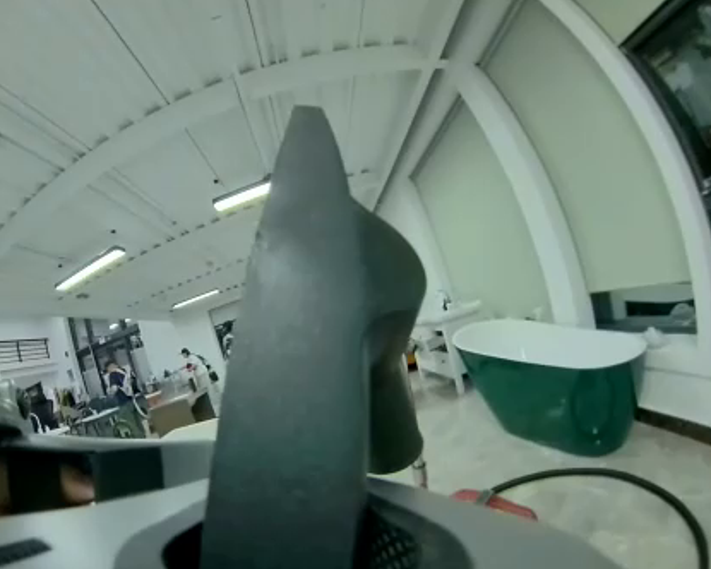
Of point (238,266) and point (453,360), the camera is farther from point (238,266).
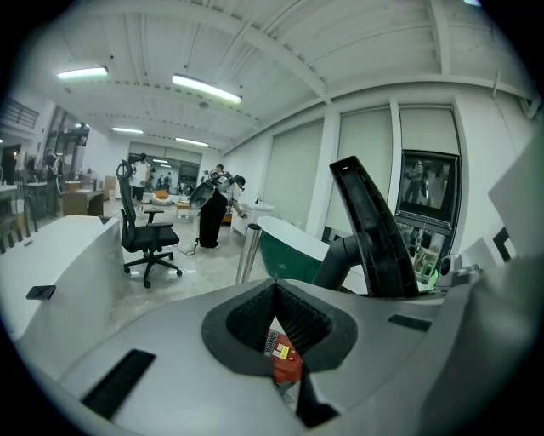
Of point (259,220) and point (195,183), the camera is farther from point (195,183).
